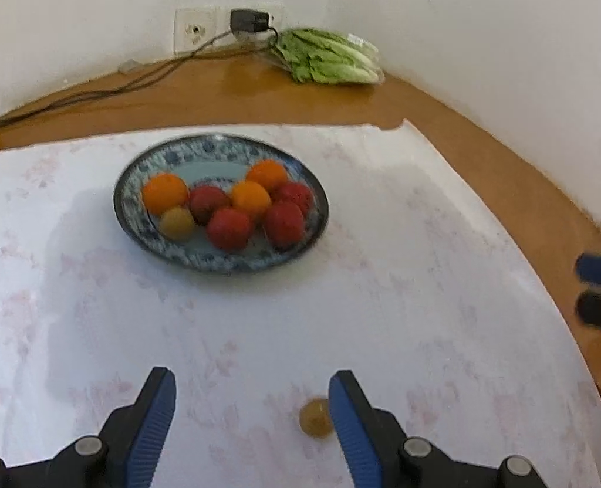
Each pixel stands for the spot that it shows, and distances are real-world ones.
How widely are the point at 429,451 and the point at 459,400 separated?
18.8 cm

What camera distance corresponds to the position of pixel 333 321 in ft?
0.81

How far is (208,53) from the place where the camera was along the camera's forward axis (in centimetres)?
59.8

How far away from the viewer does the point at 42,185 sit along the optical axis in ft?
0.89

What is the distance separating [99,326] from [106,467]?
0.533 feet

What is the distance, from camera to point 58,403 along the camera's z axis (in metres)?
0.16

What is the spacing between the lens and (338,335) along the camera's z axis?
0.24 metres

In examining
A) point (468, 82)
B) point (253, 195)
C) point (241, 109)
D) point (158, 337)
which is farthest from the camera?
point (468, 82)

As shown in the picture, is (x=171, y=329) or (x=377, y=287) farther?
(x=377, y=287)

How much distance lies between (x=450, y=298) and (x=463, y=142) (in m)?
0.40

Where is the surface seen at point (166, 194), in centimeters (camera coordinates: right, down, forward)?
(-9.7, -3.8, 25.2)

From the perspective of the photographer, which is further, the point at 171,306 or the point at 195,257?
the point at 195,257

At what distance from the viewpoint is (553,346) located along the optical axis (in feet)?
0.92

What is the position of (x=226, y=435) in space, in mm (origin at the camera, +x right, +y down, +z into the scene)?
(-39, 105, 175)

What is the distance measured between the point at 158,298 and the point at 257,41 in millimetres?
647

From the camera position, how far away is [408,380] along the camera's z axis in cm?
22.8

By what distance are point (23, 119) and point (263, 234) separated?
38.8 cm

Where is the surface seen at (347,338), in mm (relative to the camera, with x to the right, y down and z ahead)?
(33, 64, 241)

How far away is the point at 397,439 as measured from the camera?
7.8 centimetres

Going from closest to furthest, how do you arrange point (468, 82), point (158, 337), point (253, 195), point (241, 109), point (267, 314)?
point (158, 337)
point (267, 314)
point (253, 195)
point (241, 109)
point (468, 82)

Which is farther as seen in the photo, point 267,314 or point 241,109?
point 241,109

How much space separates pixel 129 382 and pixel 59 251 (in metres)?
0.12

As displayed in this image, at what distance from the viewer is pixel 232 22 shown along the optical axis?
588mm
